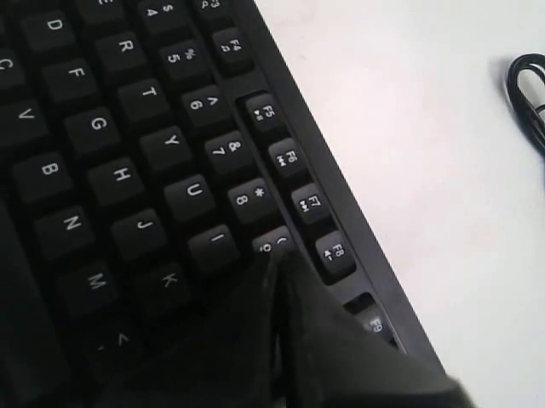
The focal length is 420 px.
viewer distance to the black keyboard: 14 centimeters
